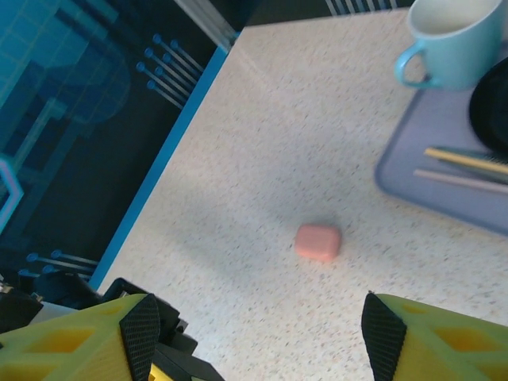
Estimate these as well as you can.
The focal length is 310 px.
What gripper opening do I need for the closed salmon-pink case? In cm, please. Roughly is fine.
6
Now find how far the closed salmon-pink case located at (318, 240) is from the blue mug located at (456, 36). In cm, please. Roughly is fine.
26
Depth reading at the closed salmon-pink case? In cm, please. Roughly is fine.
39
